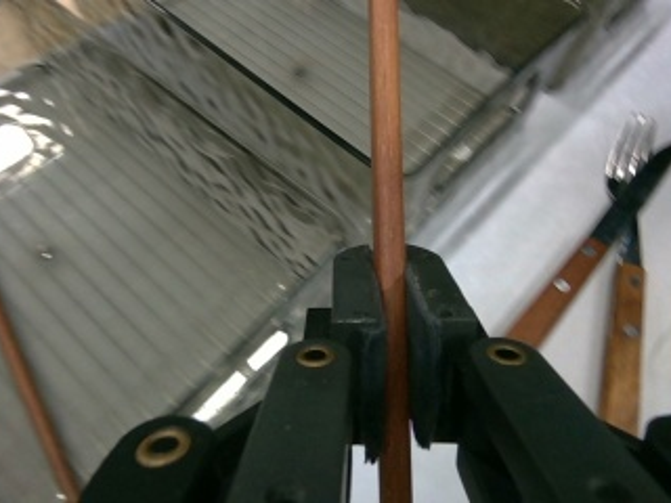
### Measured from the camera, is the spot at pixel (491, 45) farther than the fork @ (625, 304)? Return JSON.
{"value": true}

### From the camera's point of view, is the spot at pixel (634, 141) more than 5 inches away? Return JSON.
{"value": true}

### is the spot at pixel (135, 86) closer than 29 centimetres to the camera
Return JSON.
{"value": true}

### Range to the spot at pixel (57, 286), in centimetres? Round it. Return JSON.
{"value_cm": 22}

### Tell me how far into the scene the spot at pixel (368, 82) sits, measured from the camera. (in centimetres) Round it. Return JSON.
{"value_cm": 29}

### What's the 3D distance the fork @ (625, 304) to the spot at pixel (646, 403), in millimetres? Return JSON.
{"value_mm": 46}

